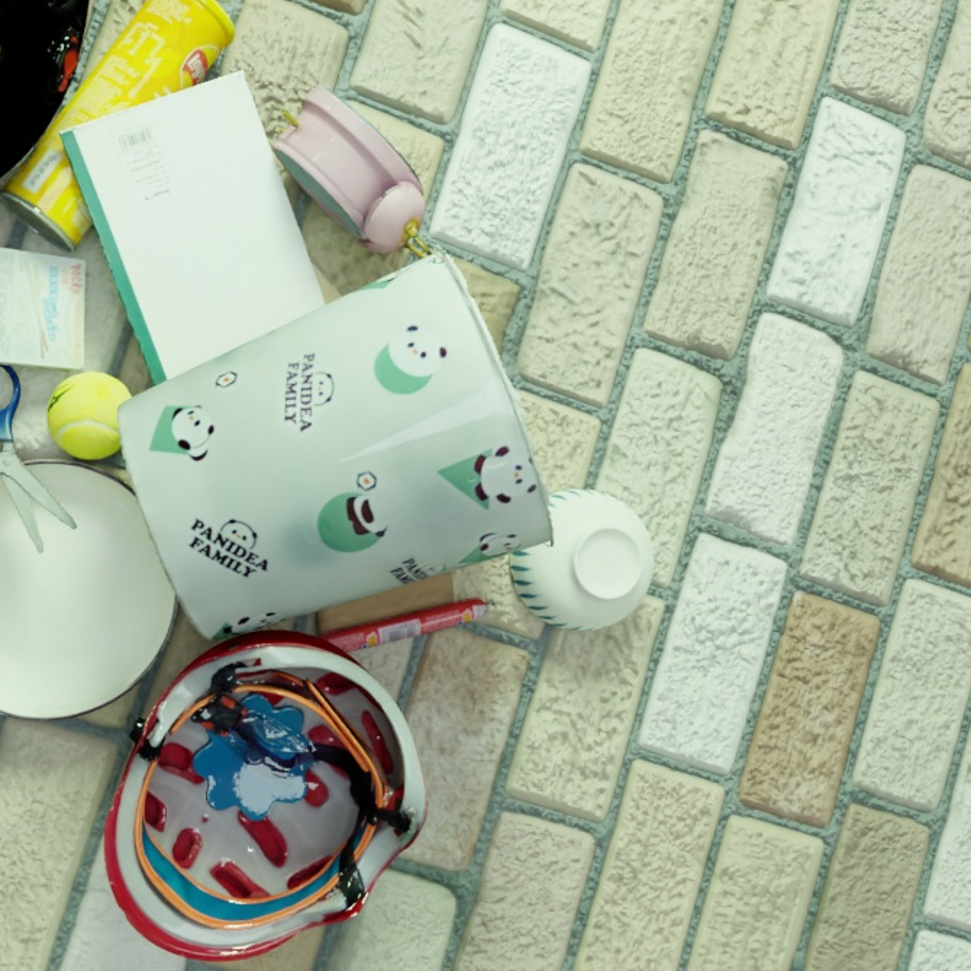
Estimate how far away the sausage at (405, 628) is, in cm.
104.1
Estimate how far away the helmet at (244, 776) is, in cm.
97.2
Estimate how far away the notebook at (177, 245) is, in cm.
99.4
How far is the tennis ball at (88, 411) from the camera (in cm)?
99.1
